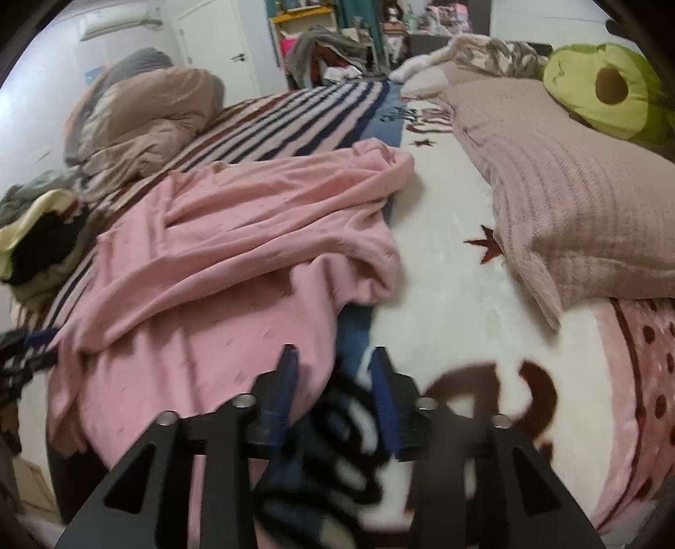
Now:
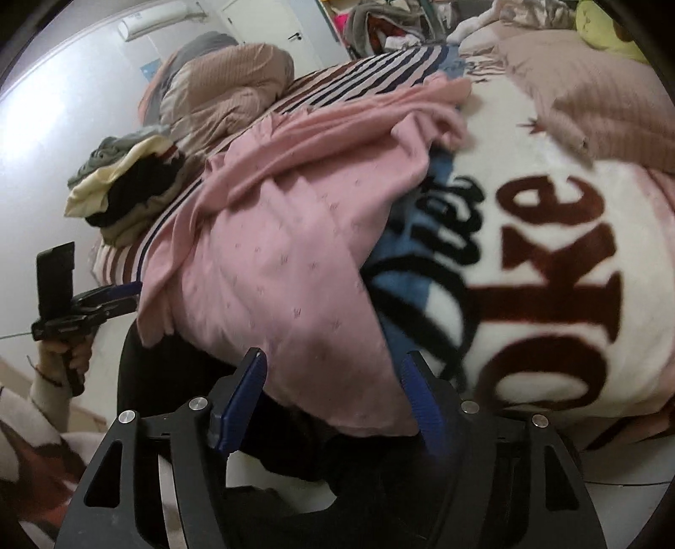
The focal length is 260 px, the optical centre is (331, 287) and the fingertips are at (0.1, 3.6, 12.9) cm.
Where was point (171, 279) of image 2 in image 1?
[72, 407]
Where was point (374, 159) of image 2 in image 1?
[268, 310]
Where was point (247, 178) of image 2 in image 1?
[122, 319]
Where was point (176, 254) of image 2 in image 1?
[69, 386]
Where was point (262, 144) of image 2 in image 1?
[139, 267]
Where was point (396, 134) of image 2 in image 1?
[297, 289]
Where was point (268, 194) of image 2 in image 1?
[142, 356]
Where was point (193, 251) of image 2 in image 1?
[84, 386]
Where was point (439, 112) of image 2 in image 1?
[362, 248]
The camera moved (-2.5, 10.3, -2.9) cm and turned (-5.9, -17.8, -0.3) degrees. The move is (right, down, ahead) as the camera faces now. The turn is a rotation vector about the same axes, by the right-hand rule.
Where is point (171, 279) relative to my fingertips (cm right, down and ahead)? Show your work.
Same point in image 1: (72, 407)
Lens distortion: too large to triangulate
Depth ≈ 23.8 cm
Right of the camera ≈ -16.9 cm
Down from the camera ≈ -0.8 cm
From the fingertips = (right, down, depth) − fingertips = (-16.9, -0.8, 23.8) − (0.1, 3.6, 12.9) = (-17.0, -4.4, 10.9) cm
Between the fingers? no
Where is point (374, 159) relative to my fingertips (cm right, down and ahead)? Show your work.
Same point in image 1: (268, 310)
Lens distortion: too large to triangulate
Depth ≈ 18.4 cm
Right of the camera ≈ 3.4 cm
Down from the camera ≈ -10.0 cm
From the fingertips = (right, down, depth) − fingertips = (3.4, -10.0, 18.4) − (0.1, 3.6, 12.9) = (3.3, -13.6, 5.5) cm
Between the fingers? no
